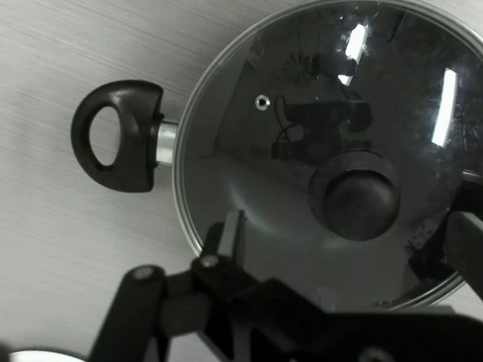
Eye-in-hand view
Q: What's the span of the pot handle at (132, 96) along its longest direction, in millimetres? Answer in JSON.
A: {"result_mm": 82}
